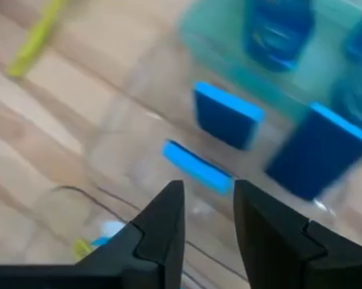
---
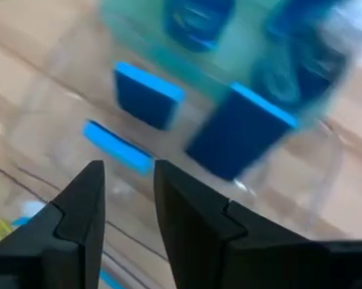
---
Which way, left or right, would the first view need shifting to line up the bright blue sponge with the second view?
left
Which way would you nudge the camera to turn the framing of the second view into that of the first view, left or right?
left
